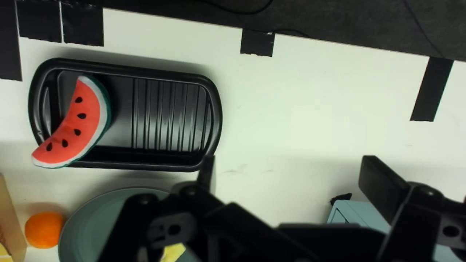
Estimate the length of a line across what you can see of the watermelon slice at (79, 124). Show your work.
Actual span ≈ 12.5 cm
Opposite edges: (53, 168), (103, 85)
Span in pixels = √((103 − 53)² + (168 − 85)²) = 97 px
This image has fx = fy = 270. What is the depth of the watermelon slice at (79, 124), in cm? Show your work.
Distance from the camera = focal length × actual span / span in pixels = 270 × 12.5 / 97 = 34.8 cm
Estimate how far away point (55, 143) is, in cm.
34.4
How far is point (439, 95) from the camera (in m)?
0.473
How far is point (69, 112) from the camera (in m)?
0.349
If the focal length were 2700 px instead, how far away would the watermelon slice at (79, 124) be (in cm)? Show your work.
Distance from the camera = focal length × actual span / span in pixels = 2700 × 12.5 / 97 = 347.9 cm
